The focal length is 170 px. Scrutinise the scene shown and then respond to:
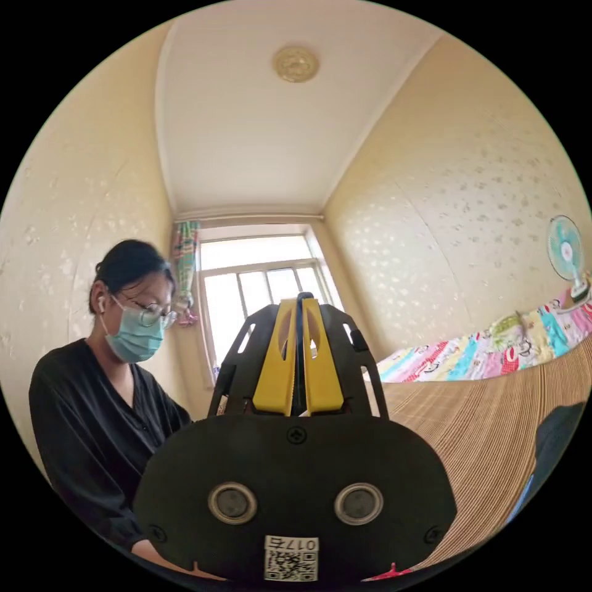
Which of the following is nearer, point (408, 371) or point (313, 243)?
point (408, 371)

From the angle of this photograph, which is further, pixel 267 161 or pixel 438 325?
pixel 267 161

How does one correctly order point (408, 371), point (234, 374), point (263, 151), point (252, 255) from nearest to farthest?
point (234, 374), point (408, 371), point (263, 151), point (252, 255)

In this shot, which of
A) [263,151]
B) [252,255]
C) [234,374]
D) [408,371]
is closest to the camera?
[234,374]

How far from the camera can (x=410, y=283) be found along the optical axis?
5.689 ft

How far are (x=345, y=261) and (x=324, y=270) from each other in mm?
382

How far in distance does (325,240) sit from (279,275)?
1063 mm

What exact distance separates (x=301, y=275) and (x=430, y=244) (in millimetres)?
1908

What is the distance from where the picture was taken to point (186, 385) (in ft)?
5.325

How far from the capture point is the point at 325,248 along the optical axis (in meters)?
2.842

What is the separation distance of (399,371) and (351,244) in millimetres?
1955

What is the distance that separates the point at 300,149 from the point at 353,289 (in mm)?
2207

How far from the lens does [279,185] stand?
2.332 meters

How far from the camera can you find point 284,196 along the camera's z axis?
256.3 cm

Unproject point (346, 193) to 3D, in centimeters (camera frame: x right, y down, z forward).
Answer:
(80.6, -172.1, 237.3)

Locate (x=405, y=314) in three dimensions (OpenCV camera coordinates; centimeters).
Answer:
(133.1, 15.6, 186.2)

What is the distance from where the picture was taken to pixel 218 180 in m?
1.926

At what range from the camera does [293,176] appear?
7.280 feet

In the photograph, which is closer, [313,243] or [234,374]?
[234,374]

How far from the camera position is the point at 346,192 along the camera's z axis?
2357mm

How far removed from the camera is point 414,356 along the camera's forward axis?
149.5cm

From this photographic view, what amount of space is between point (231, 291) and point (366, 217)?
2.165 metres

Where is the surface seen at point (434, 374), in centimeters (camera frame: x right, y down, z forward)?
(96.6, 50.2, 91.6)
